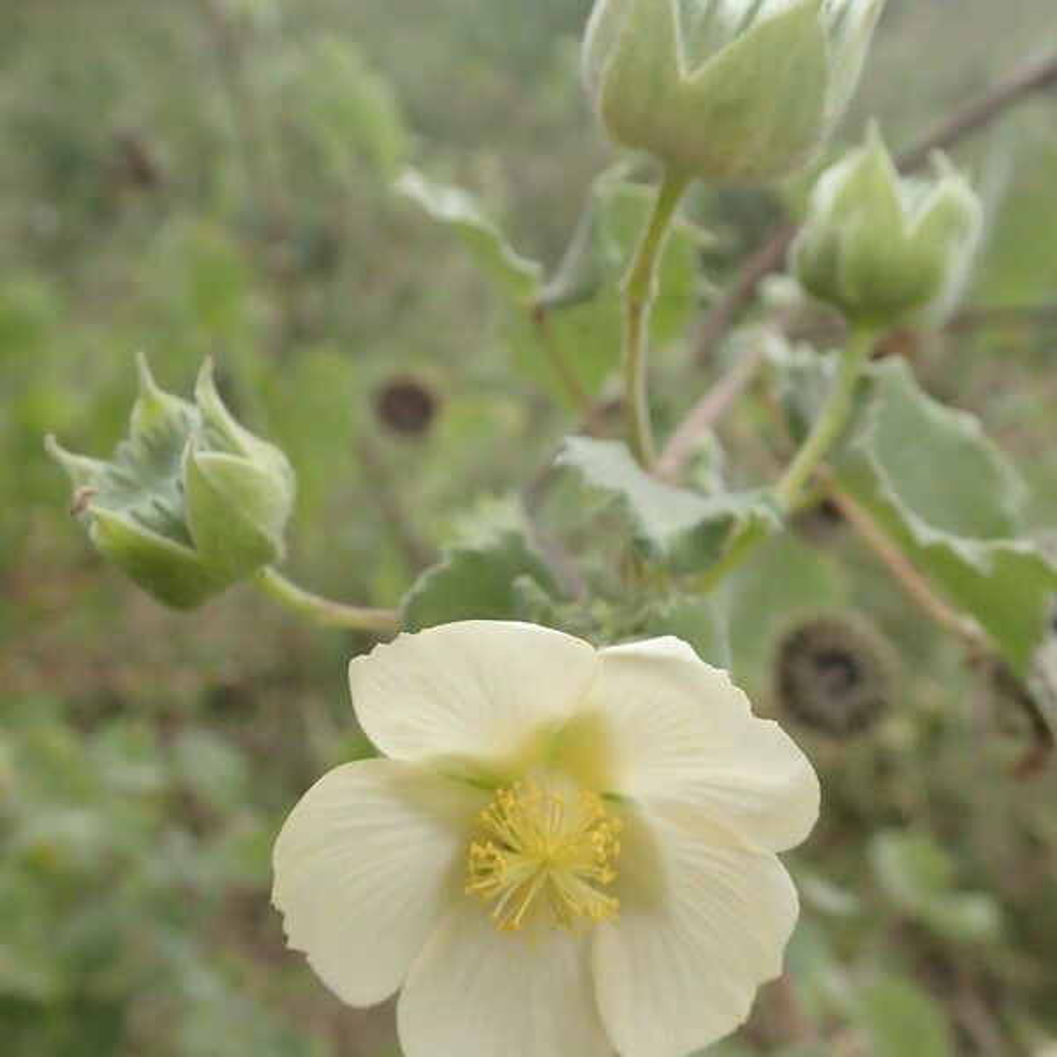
What's the grasp width for the yellow stamen cluster, in mm? Leave out the unit.
=> 11
Am I right that the brown seed capsule near x=834, y=673 is wider than 30 mm?
=> nope
How much jaw opening does the green flower bud near x=184, y=495 require, in mm? Leave out the unit.
=> 14
which is nearer, the green stem near x=642, y=314 or the brown seed capsule near x=834, y=673
=> green stem
Before I do anything, I need to know how wide the green stem near x=642, y=314 is. Use mm. Leave out the unit.
=> 2
